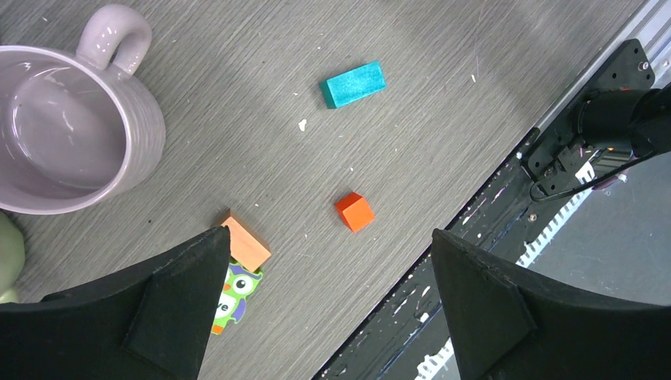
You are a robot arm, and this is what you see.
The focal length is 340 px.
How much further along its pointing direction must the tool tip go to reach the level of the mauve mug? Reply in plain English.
121 millimeters forward.
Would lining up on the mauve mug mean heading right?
Nope
